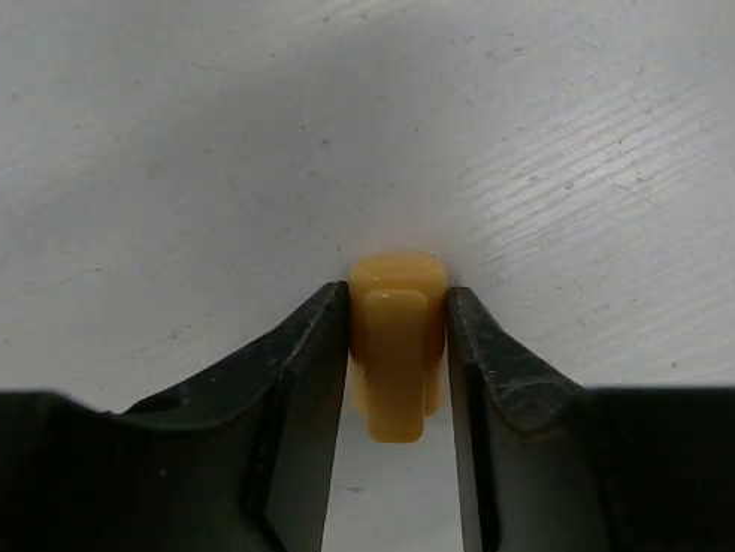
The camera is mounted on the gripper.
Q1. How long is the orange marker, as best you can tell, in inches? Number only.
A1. 1.9

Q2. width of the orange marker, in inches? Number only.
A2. 0.9

